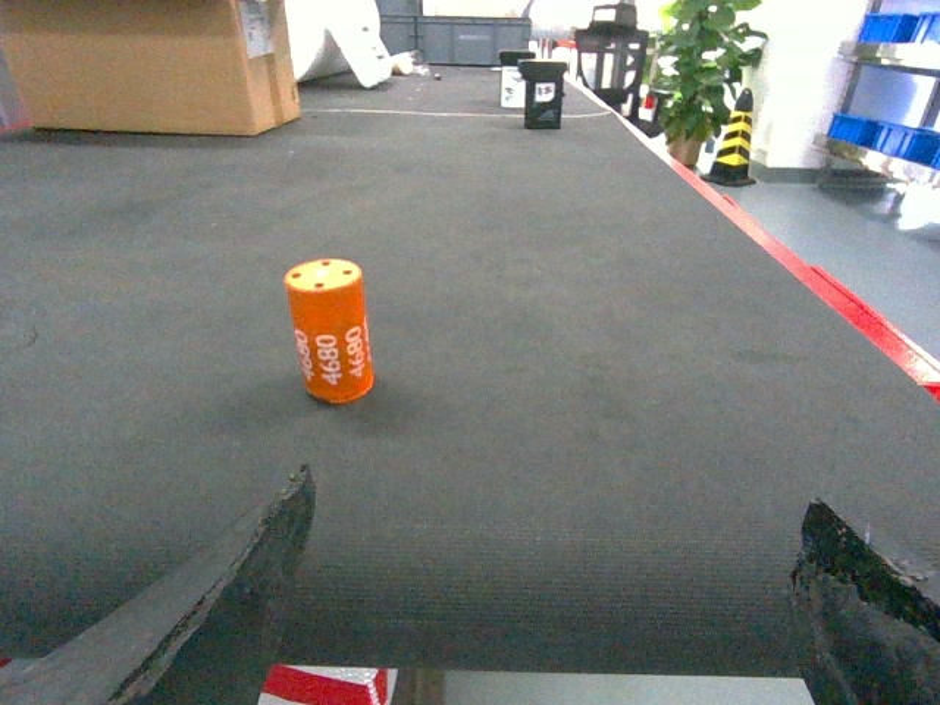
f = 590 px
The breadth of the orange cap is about 4.3 cm.
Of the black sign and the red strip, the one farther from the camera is the black sign.
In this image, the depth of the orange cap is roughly 34.3 cm.
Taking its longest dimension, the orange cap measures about 9.1 cm.
